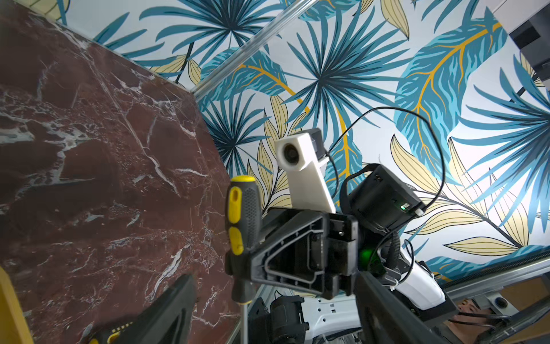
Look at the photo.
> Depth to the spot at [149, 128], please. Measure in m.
Approximately 0.491 metres
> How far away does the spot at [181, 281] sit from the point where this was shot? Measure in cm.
Approximately 8.5 centimetres
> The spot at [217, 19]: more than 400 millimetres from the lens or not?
Yes
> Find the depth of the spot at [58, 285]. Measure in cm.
Approximately 23.6 centimetres
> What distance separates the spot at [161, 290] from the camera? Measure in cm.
Approximately 33.9 centimetres
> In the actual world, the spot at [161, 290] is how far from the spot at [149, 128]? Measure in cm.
Approximately 35.5 centimetres
